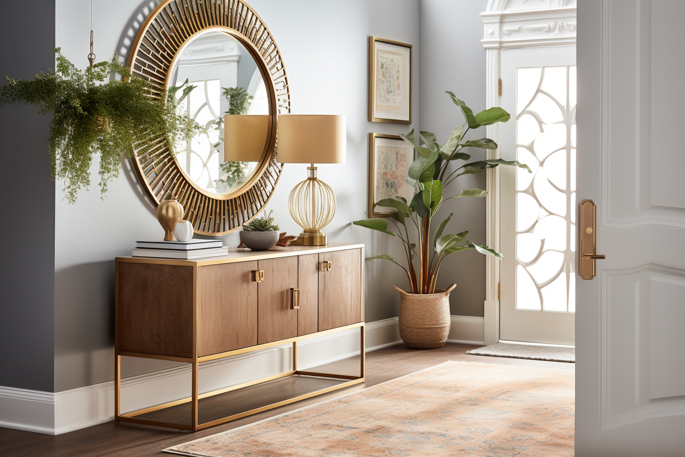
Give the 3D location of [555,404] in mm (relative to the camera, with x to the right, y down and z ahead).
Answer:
(1063, 878, 3826)

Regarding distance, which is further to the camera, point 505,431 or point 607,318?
point 505,431

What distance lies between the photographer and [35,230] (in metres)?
3.38

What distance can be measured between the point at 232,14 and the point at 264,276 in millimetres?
1495

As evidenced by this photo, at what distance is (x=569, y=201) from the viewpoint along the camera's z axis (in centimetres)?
548

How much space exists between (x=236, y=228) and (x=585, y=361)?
221cm

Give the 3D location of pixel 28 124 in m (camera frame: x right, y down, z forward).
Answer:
(-1.40, -0.46, 3.42)

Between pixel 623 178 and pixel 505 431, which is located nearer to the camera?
pixel 623 178

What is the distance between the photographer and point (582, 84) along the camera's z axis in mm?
2598

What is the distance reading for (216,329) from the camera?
344 cm

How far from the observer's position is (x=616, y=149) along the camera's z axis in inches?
101

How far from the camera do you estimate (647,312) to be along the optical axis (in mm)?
2506

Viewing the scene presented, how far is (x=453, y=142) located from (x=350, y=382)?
2023 millimetres

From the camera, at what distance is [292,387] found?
4277 mm

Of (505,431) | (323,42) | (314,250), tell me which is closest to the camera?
(505,431)

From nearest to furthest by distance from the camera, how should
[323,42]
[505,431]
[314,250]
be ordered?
[505,431] < [314,250] < [323,42]

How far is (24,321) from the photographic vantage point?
11.2ft

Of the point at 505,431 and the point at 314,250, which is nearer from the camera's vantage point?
the point at 505,431

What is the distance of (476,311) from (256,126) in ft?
8.06

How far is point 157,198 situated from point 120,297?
0.53 meters

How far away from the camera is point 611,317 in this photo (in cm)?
255

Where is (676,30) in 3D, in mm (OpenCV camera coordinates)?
(1077, -637, 2475)

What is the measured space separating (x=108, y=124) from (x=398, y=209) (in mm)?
2663
